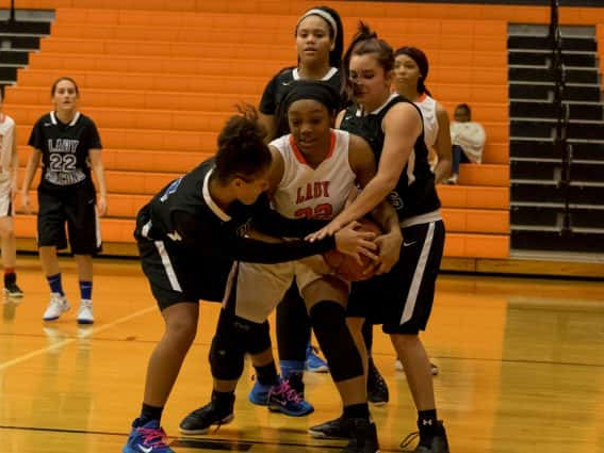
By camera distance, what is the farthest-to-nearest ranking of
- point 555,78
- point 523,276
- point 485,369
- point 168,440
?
point 555,78 → point 523,276 → point 485,369 → point 168,440

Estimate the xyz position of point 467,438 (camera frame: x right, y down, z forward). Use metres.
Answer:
(0.60, 0.77, 7.36)

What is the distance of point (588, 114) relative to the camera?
2194 cm

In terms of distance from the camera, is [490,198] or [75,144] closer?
[75,144]

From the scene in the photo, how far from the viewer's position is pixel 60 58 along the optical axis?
23.8m

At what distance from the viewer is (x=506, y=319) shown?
1329 cm

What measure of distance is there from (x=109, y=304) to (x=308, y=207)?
271 inches

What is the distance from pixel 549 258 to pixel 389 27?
7239 mm

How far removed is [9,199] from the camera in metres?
13.6

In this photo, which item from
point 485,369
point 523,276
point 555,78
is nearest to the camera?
point 485,369

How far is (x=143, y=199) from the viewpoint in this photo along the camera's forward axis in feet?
63.9

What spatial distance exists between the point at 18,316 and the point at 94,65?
11.6 meters

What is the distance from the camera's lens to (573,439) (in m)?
7.39

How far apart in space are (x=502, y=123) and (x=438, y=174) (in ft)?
41.0

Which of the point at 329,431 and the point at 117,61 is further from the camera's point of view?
the point at 117,61

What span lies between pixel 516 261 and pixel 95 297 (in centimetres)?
541

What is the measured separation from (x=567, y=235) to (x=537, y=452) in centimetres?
1205

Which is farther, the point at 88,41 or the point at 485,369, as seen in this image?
the point at 88,41

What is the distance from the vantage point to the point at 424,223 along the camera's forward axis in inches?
272

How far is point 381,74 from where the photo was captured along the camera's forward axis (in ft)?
22.2

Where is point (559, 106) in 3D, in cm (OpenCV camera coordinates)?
(265, -124, 2070)

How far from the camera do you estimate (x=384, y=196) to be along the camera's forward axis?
647 cm

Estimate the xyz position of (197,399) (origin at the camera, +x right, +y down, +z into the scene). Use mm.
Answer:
(-431, 712, 8310)
